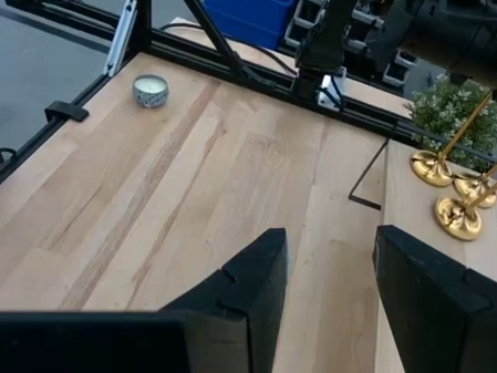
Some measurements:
1. I'm about to grab the short round whitish candle at (151,90). How wide is it? Give it in cm. Digits only.
6.0
2. I want to know how far the short round whitish candle at (151,90) is from the camera. Give it in cm. Digits only.
63.9
